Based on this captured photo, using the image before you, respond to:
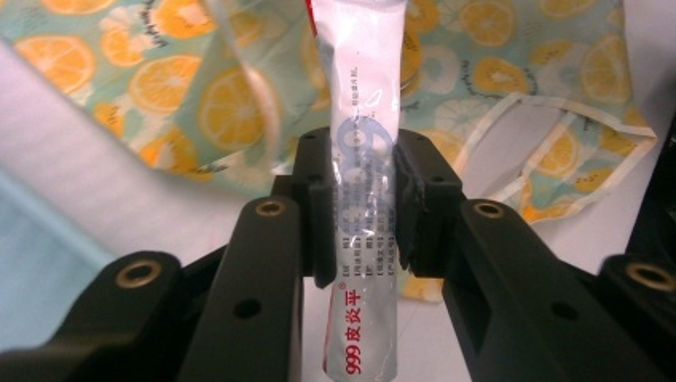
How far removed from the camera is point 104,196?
0.202 m

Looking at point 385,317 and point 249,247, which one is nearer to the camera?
point 249,247

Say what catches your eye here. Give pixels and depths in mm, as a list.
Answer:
- white ointment tube (362, 159): 90 mm

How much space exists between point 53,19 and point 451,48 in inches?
11.20

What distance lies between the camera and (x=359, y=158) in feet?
0.296

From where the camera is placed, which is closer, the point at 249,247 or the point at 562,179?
the point at 249,247

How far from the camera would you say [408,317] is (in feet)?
0.690

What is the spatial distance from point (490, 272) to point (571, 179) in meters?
0.244

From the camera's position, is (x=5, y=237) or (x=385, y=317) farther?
(x=5, y=237)

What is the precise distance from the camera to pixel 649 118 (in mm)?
305

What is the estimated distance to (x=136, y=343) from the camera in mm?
49

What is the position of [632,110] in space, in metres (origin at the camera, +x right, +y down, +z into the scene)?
(0.224, -0.062, 0.262)

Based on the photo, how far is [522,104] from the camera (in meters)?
0.276

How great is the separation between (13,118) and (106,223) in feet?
0.292

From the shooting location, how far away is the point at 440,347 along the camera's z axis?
208mm

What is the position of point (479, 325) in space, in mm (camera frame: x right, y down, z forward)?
(30, 29, 73)

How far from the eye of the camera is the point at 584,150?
10.50 inches

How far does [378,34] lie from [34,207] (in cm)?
21.3
